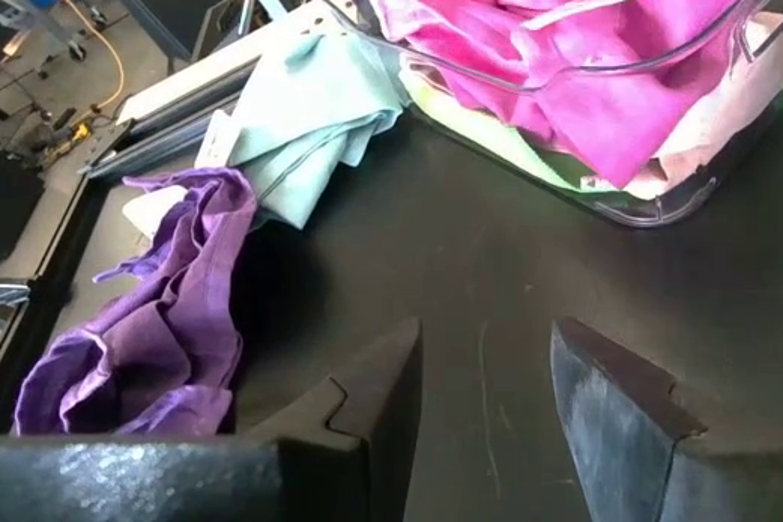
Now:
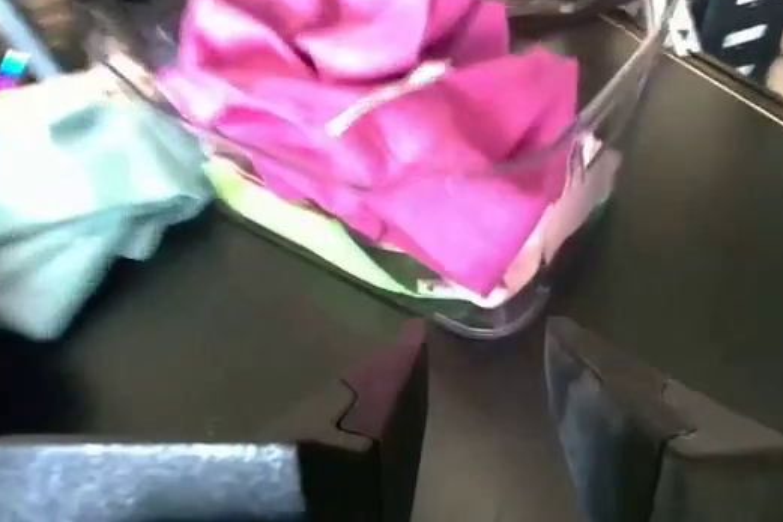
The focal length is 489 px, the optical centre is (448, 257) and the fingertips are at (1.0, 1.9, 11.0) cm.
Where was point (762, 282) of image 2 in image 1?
out of view
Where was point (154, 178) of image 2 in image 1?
[362, 95]
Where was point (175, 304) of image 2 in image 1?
[384, 201]
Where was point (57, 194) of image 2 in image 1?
[295, 115]
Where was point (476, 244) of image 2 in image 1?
[621, 142]
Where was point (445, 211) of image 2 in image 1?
[593, 111]
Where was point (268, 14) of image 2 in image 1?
out of view
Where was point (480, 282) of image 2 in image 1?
[623, 177]
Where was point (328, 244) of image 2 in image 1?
[507, 146]
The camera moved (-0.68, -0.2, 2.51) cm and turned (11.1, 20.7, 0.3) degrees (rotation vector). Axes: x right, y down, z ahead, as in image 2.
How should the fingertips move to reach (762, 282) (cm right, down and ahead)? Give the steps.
Match in image 1: out of view, so can't triangulate
Estimated depth ~ 22.3 cm
Right of the camera ~ 14.5 cm
Down from the camera ~ 1.1 cm
Offset = (right, down, depth) - fingertips = (14.5, 1.1, 22.3) - (1.0, 1.9, 11.0) = (13.5, -0.8, 11.3) cm
Between the fingers? no
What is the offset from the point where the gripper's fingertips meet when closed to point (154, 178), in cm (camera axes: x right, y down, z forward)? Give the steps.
Match in image 1: (362, 95)
Lens distortion: small, but the shift is too small to rely on once the turn is undone
Estimated depth ~ 27.7 cm
Right of the camera ~ -16.9 cm
Down from the camera ~ -4.5 cm
Offset = (right, down, depth) - fingertips = (-16.9, -4.5, 27.7) - (1.0, 1.9, 11.0) = (-17.9, -6.4, 16.7) cm
Between the fingers? no
